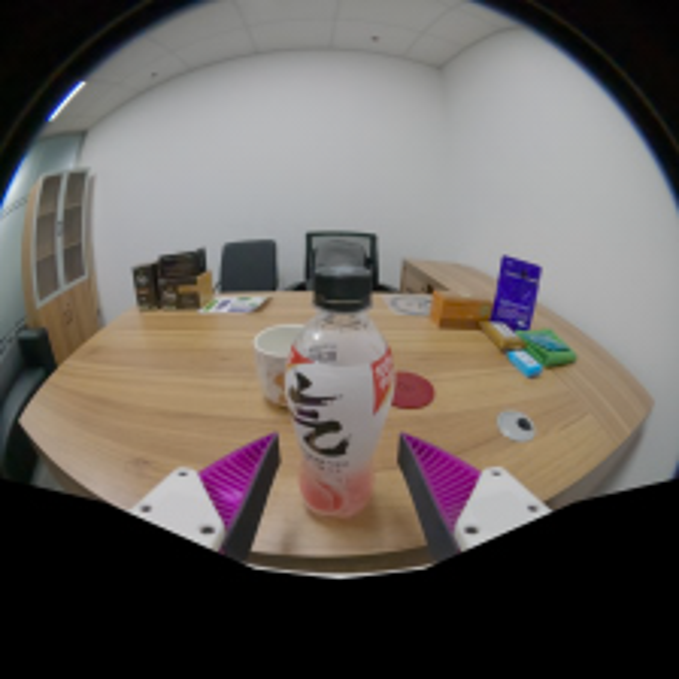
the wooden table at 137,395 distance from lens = 13 in.
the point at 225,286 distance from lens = 62 in.
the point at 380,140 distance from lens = 59 in.
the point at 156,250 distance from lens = 64 in.
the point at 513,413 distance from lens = 13 in.
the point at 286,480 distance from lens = 9 in.
